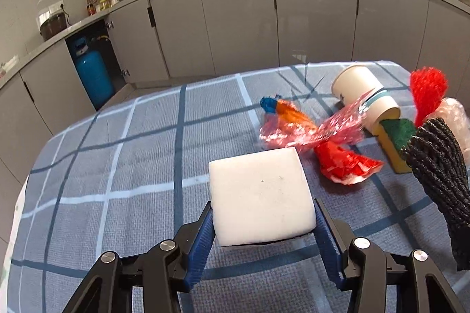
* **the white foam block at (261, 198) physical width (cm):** 5.5
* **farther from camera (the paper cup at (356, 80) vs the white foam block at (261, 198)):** paper cup
